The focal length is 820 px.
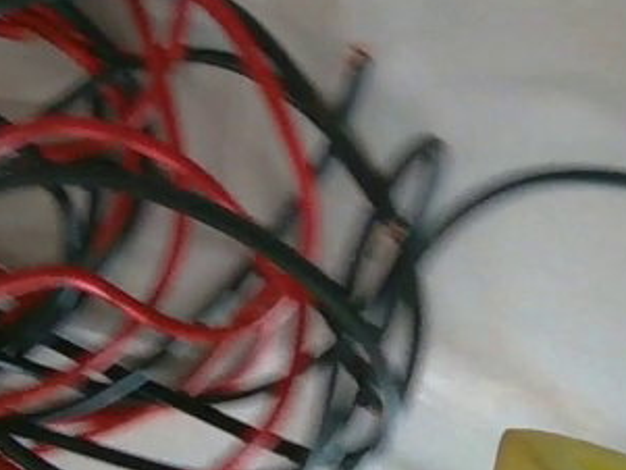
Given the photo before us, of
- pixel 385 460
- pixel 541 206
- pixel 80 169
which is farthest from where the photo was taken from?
pixel 385 460

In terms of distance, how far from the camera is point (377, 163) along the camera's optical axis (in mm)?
152

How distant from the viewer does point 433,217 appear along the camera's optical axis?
154 mm

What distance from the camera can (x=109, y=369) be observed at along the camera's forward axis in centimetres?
15.9

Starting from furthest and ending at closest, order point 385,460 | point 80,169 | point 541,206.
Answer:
point 385,460 > point 541,206 > point 80,169

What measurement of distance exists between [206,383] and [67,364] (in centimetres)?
3.2

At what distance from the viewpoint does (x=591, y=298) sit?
6.14 inches

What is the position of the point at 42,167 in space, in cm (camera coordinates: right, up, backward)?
(-4.4, 1.1, -13.0)

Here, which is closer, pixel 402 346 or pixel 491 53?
pixel 491 53

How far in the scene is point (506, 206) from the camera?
152 millimetres

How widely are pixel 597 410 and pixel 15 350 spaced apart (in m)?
0.113

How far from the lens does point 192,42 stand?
149 mm

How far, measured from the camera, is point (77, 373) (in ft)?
0.509

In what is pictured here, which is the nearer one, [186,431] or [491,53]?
[491,53]

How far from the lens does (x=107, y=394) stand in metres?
0.161

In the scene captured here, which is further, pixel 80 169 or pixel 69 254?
pixel 69 254

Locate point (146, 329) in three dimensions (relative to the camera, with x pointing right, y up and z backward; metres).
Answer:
(-0.034, -0.019, -0.165)

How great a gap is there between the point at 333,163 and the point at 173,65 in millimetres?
35

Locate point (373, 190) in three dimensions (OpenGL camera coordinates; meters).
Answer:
(0.011, 0.008, -0.150)

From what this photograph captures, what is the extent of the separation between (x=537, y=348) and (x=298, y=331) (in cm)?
4.5

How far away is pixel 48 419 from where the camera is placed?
162 mm

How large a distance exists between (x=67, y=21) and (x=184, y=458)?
9.7 centimetres
